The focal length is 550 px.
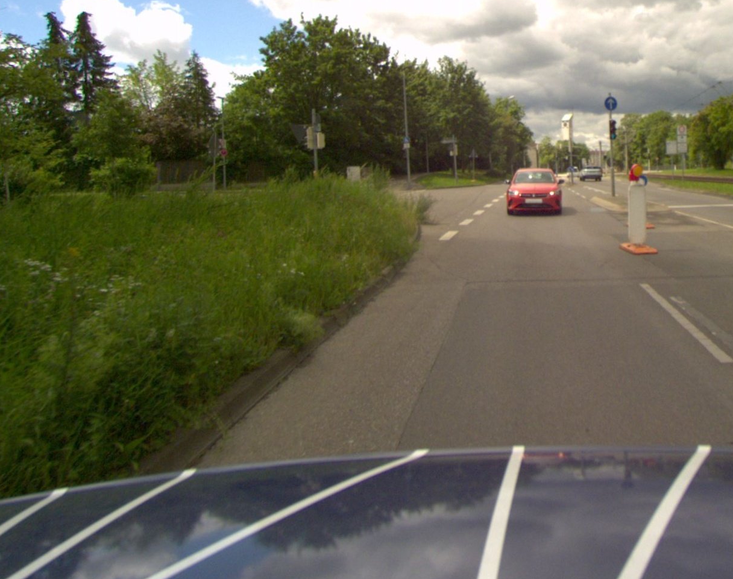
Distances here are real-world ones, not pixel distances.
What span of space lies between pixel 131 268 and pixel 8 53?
3.49 meters

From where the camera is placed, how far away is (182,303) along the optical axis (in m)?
4.23

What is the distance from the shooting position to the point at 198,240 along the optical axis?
698 centimetres

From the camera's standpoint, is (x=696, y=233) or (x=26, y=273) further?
(x=696, y=233)

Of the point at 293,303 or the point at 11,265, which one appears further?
the point at 293,303

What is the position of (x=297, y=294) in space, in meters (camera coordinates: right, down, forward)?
(-0.55, 0.02, 5.57)

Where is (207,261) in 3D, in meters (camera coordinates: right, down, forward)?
(-1.49, -0.33, 6.28)

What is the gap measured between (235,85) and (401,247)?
33.0 m

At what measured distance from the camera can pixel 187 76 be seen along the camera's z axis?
40.2m

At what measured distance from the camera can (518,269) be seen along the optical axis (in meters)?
8.60

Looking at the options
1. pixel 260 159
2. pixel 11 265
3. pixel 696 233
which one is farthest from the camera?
pixel 260 159

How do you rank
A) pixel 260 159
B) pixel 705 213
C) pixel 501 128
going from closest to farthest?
1. pixel 705 213
2. pixel 260 159
3. pixel 501 128

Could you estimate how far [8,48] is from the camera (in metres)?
6.82

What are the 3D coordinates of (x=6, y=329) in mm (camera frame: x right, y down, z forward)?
(-1758, 148, 3566)

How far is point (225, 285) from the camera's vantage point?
477 centimetres

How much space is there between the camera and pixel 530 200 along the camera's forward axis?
54.2 feet

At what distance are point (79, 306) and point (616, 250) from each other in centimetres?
793

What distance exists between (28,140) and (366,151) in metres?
26.9

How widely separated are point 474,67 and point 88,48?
1152 inches

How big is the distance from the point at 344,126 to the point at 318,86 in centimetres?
348

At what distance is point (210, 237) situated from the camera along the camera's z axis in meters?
7.37

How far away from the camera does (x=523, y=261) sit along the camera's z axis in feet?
29.2

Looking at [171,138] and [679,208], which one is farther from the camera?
[171,138]
